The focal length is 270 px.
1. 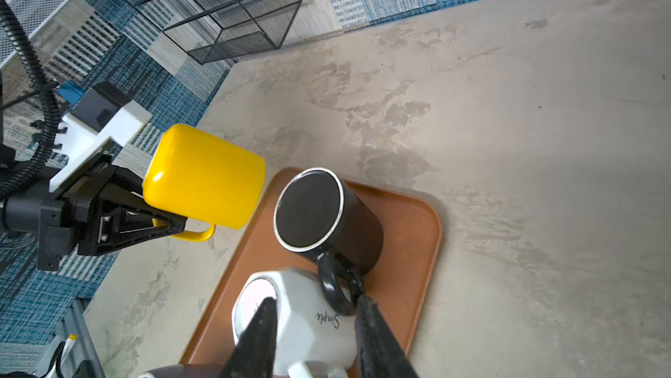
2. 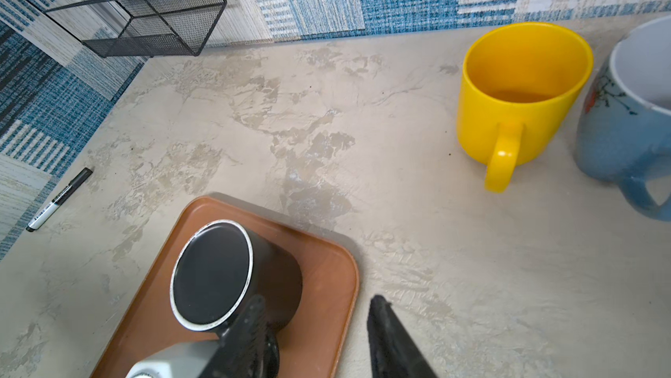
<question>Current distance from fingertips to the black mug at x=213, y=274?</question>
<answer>Approx. 5.8 inches</answer>
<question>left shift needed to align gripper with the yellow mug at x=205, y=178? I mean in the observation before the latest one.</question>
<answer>Yes</answer>
